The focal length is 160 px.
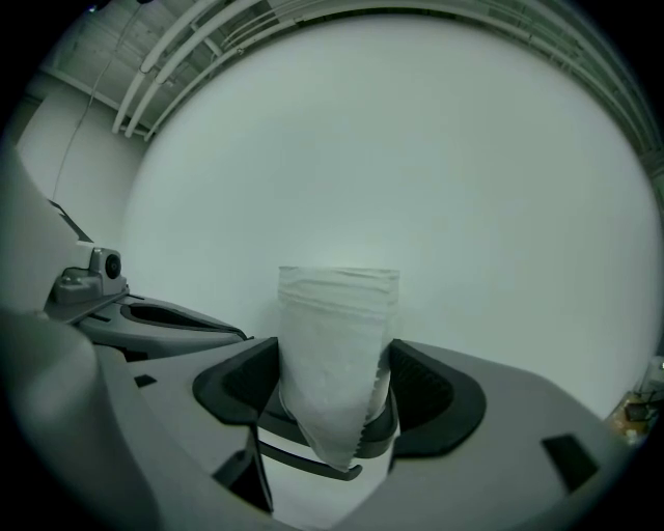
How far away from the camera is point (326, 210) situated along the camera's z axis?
0.601ft

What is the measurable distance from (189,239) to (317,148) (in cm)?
30.5

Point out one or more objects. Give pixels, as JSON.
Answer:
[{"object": "roll", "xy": [337, 332]}, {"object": "dark curved bar", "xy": [310, 464]}]

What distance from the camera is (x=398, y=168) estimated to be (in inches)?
6.53

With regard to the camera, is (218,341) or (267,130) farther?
(267,130)

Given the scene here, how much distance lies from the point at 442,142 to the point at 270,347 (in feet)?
0.941

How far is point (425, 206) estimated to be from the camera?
15.4 centimetres

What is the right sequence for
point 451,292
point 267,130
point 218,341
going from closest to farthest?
1. point 218,341
2. point 451,292
3. point 267,130

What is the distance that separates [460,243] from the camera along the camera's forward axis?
0.141 m

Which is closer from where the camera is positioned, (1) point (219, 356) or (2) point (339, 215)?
(1) point (219, 356)

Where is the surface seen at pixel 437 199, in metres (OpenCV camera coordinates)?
(0.118, -0.072, 0.151)

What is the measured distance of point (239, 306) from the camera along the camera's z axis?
0.202 meters

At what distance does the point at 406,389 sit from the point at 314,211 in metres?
0.188

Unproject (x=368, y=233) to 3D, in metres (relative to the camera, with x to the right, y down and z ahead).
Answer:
(0.039, -0.032, 0.167)

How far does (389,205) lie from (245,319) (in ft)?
0.782

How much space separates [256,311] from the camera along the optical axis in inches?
7.60

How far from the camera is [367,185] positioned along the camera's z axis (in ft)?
0.569

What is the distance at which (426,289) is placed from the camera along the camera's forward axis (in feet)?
0.480
